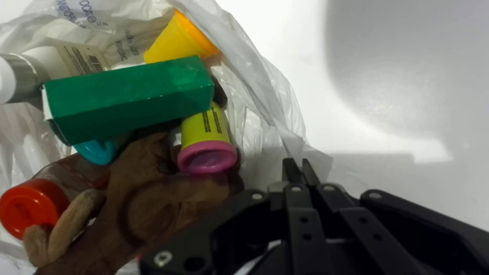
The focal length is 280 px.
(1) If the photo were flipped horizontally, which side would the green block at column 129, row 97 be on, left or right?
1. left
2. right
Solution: 2. right
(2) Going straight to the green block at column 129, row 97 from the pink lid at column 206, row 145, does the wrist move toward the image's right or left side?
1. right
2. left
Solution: 2. left
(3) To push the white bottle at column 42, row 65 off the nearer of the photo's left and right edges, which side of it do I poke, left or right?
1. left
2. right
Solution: 2. right
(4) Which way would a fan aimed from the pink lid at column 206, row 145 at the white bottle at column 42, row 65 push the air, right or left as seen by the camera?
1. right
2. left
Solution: 2. left
